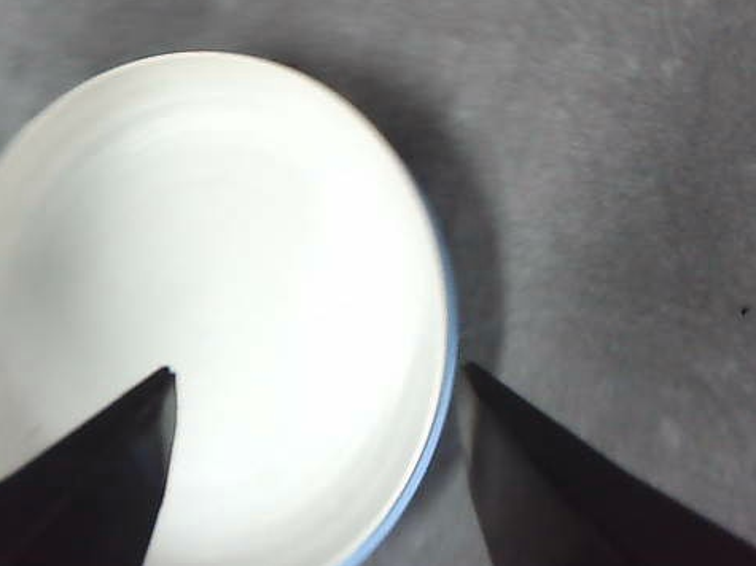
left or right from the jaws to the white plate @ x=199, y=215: left
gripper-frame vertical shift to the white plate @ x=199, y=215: 33 millimeters down
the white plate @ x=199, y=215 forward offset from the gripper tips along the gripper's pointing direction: 168 millimeters
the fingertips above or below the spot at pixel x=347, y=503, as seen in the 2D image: above
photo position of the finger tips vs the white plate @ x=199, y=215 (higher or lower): lower
